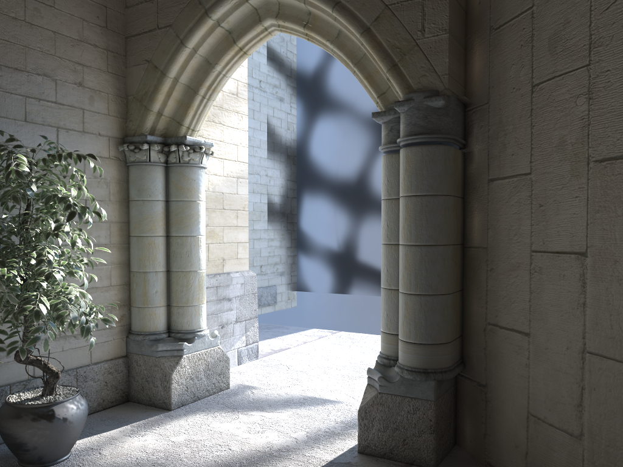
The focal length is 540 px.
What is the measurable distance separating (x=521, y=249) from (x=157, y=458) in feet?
6.50

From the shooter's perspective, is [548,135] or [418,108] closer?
[548,135]

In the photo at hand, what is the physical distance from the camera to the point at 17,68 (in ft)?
9.49

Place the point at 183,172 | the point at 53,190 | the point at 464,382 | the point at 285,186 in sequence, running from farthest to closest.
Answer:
the point at 285,186 → the point at 183,172 → the point at 464,382 → the point at 53,190

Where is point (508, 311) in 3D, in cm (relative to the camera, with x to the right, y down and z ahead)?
(87, 23, 239)

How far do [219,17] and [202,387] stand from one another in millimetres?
2331

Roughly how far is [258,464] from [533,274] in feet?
5.04

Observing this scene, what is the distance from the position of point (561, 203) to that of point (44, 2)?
2.90 metres

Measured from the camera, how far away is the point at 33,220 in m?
2.58

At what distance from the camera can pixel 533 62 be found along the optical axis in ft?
7.22

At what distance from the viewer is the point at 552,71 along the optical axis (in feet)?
6.87

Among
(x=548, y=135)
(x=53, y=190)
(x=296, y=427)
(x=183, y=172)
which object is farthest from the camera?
(x=183, y=172)

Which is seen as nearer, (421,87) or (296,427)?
(421,87)

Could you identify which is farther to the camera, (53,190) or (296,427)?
(296,427)

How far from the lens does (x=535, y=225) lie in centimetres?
220

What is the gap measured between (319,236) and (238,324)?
111 cm

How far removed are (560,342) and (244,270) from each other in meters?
3.00

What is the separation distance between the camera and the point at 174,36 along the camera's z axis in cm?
328

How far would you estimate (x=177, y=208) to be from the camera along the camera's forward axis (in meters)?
3.51

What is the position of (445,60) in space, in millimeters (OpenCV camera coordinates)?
(608, -902, 2454)

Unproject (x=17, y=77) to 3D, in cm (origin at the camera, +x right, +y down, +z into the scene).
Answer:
(-158, -97, 289)

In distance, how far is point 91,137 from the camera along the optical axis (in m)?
3.30

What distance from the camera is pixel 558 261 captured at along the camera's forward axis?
208cm
